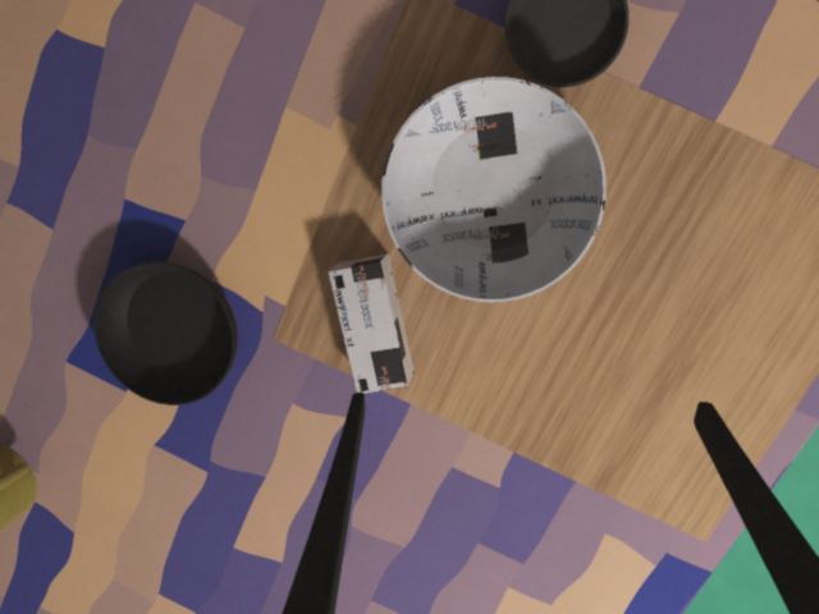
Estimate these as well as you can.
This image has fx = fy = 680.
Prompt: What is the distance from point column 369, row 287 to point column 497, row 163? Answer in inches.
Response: 4.7

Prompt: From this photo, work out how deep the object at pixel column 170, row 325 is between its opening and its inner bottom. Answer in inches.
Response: 1.0

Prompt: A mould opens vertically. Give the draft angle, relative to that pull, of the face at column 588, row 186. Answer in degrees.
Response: 28

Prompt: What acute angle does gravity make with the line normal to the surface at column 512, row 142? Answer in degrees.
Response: 0

